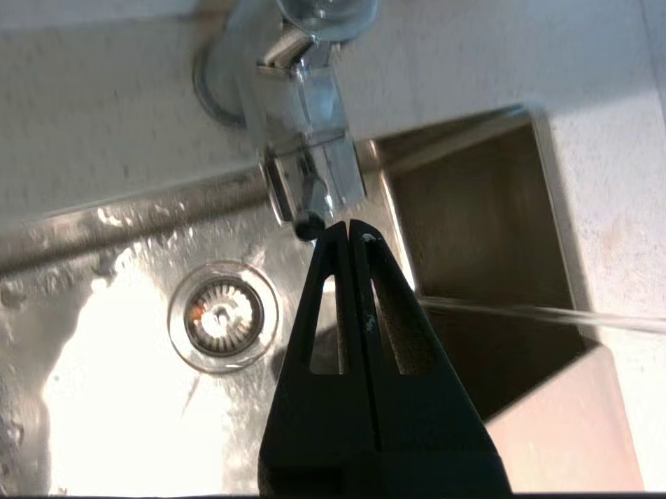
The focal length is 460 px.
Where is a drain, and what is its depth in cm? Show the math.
Pixel: (222, 316)
Opposite edges: (223, 262), (223, 372)
Apparent size = 372 − 262 = 110 px
True size ≈ 11.8 cm
Distance = focal length × true size ÷ apparent size = 460 × 11.8 ÷ 110 = 49.3 cm
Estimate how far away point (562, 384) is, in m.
0.36
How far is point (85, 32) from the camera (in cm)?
23.6
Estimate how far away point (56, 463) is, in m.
0.43
